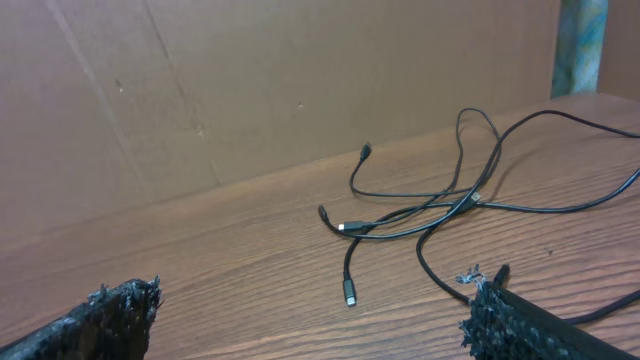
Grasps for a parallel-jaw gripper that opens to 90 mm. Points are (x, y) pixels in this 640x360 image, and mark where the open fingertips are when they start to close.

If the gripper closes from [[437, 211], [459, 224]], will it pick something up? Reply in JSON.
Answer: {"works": true}

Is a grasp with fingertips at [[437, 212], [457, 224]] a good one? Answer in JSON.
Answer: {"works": true}

